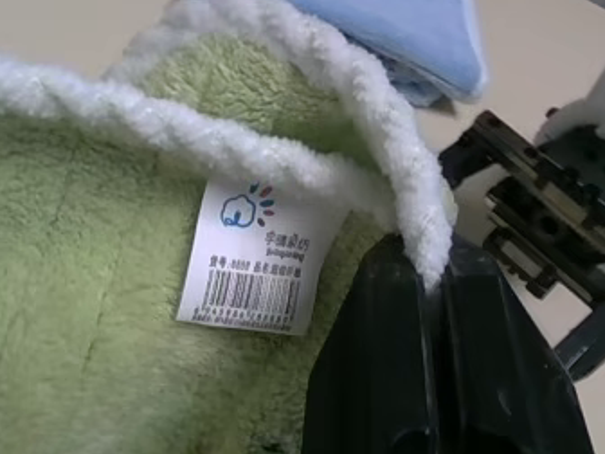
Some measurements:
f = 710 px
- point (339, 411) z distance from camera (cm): 8
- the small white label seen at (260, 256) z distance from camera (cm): 14
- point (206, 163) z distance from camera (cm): 14
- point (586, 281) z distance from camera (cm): 28
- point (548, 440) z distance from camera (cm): 8
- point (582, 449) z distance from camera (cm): 7
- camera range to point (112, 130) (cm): 14
